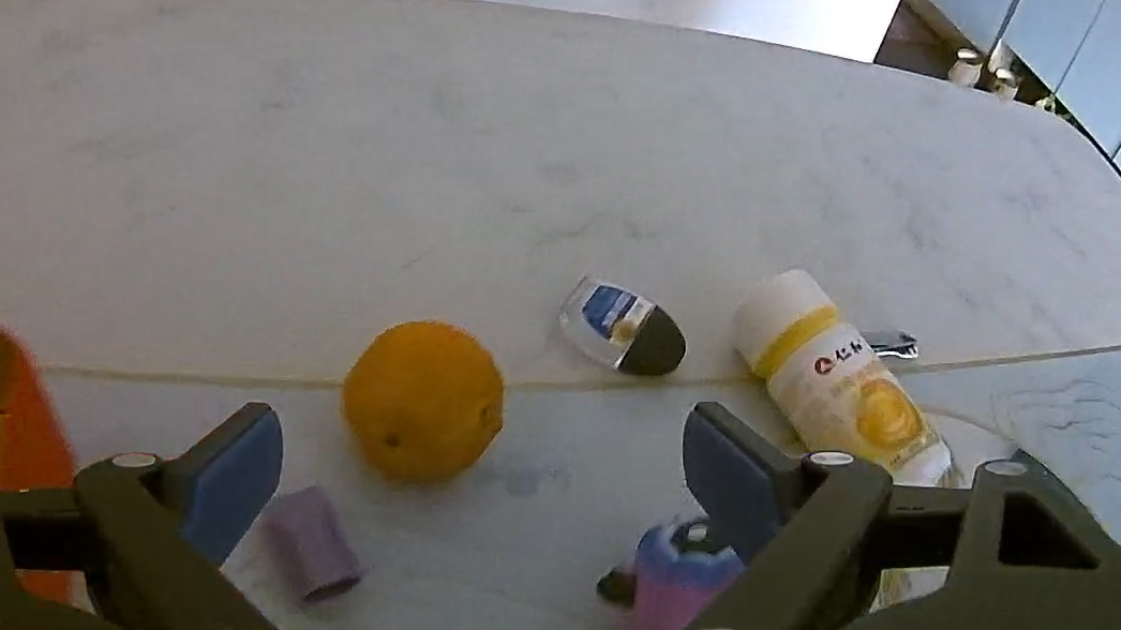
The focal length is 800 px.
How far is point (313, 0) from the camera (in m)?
0.496
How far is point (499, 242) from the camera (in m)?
0.366
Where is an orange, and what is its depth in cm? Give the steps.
Location: (423, 398)
Endpoints: (390, 330), (460, 471)
Size in pixels = √((460 − 390)² + (471 − 330)²) = 157 px
Physical size ≈ 5.1 cm
Distance = focal length × physical size ÷ size in pixels = 800 × 5.1 ÷ 157 = 26.0 cm
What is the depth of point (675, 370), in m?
0.327
